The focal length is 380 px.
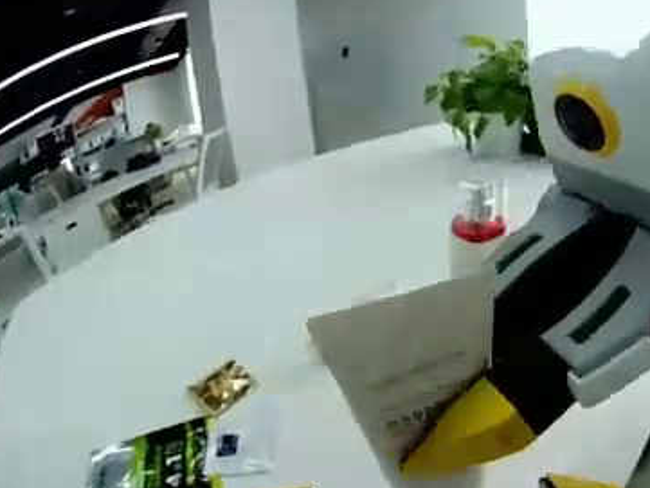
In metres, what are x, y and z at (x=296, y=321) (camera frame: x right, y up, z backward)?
(-0.035, -0.089, -0.442)

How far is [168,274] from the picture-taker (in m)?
0.663

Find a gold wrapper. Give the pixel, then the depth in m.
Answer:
[216, 386], 0.366 m

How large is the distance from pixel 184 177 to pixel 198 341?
3.543 m

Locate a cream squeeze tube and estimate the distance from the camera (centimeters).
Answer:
(400, 373), 11.4 centimeters

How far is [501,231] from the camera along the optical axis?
0.897ft

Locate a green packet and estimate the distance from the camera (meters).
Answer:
(157,478), 0.269 meters

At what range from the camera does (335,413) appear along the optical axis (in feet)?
0.990

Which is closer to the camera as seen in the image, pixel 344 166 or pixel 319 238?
pixel 319 238

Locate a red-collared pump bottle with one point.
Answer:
(474, 229)

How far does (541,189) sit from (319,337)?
2.376 feet

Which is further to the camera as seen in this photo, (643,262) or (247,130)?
(247,130)

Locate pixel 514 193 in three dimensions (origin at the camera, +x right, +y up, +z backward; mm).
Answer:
(363, 110, -680)

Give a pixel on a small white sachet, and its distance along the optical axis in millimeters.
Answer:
[252, 443], 289 millimeters

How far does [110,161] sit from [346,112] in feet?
7.511

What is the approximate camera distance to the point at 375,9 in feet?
9.223

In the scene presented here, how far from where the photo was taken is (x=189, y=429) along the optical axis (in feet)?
1.041

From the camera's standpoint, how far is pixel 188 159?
8.223ft

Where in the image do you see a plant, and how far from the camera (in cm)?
(481, 85), 86.6 cm

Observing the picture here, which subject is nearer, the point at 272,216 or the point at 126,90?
the point at 272,216

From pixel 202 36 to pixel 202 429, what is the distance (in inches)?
118.94

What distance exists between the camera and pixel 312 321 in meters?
0.108

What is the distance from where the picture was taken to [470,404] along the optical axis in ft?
0.362
